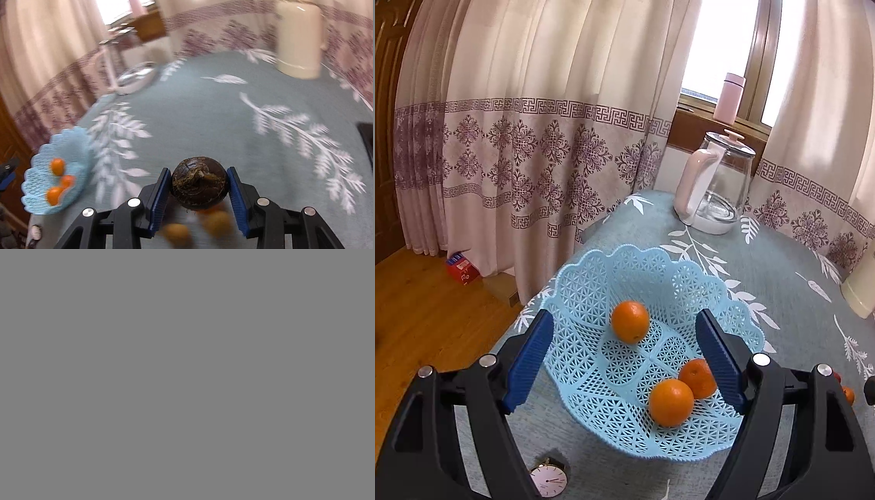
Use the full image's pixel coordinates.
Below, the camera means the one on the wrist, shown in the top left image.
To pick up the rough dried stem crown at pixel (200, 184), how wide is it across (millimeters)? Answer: 40
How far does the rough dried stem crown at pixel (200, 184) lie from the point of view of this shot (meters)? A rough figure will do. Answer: 0.10
